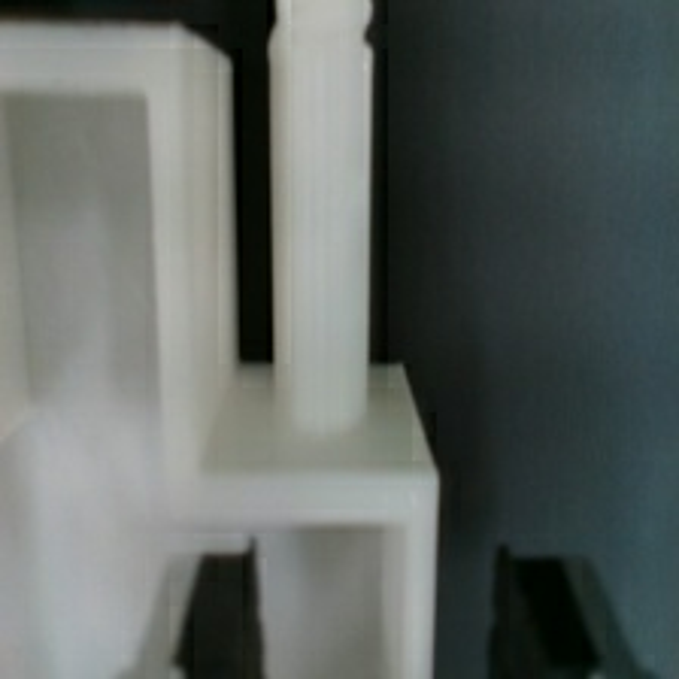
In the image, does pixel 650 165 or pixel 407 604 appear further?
pixel 650 165

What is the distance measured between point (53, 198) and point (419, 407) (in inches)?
2.67

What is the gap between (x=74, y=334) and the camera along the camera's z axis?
3.35 inches

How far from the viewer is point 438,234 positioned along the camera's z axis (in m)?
0.087

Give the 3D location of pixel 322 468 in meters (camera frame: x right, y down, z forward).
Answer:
(-0.003, 0.010, 0.062)

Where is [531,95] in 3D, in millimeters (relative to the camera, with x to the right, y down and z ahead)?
(33, -23, 84)

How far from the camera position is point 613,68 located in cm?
8.4

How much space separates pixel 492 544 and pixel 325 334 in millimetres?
47

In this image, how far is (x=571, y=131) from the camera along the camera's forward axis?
0.279 ft

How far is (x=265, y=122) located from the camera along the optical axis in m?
0.082

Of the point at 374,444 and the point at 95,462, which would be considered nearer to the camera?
the point at 374,444

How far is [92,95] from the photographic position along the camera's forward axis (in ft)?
0.262

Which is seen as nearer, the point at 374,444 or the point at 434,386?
the point at 374,444

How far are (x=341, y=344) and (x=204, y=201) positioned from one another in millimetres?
22

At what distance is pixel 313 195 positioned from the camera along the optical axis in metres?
0.068

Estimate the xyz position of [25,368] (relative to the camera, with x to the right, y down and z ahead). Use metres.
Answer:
(-0.056, 0.003, 0.084)

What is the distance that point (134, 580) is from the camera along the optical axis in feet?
0.302

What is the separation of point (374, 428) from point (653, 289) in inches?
2.28

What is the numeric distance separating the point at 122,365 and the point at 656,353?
0.099 metres

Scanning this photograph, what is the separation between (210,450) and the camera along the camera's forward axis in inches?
2.55

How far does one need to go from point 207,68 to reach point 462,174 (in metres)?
0.044
